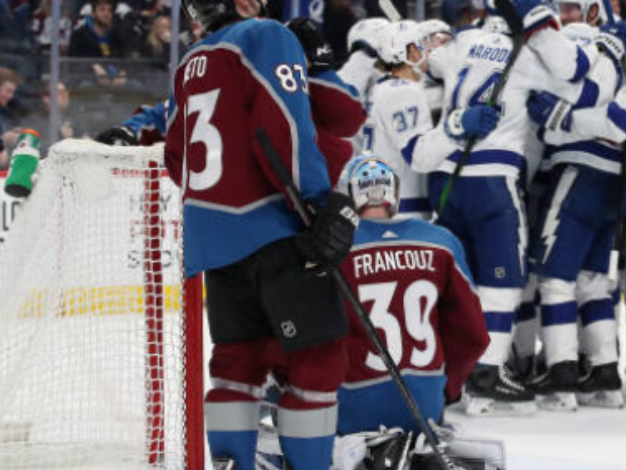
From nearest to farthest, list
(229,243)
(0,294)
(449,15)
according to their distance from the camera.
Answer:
(229,243), (0,294), (449,15)

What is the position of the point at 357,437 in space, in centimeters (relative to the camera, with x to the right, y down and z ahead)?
(11, 47, 706)

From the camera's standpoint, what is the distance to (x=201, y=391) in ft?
22.9

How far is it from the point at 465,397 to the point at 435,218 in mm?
699

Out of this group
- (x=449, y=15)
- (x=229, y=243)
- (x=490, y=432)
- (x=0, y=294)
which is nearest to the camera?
(x=229, y=243)

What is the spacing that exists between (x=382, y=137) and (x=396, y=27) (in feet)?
1.61

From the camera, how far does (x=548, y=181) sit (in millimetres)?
11131

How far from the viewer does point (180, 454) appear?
725cm

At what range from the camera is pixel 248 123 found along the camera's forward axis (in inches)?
238

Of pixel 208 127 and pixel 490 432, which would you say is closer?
pixel 208 127

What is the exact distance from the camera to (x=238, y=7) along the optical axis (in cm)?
623

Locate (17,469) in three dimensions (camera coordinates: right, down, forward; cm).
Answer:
(-71, 56, 722)

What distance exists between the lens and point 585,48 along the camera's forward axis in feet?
34.6

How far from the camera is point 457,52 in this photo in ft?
36.2

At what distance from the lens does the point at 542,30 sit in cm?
1028

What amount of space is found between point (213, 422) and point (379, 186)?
4.32 feet

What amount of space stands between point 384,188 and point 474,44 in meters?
3.40

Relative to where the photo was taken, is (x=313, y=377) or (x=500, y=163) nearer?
(x=313, y=377)

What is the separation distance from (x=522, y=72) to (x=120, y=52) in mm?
6895

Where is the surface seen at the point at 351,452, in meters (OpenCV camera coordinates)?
(0.09, 0.50, 6.95)

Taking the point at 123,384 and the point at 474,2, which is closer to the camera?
the point at 123,384

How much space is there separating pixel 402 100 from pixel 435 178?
0.31 meters

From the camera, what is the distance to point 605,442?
9218 mm
